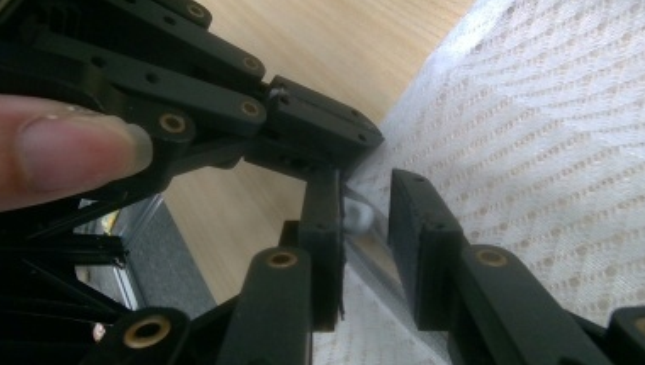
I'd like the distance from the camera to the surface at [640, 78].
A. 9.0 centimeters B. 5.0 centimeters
A
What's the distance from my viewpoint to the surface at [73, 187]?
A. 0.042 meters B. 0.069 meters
B
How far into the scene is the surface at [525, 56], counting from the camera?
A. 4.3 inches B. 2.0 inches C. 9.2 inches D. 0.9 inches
A
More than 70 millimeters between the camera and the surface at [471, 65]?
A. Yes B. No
A
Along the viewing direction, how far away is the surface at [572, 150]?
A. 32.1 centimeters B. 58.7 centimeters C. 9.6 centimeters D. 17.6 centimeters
C
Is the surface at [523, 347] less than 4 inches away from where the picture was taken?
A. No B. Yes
B
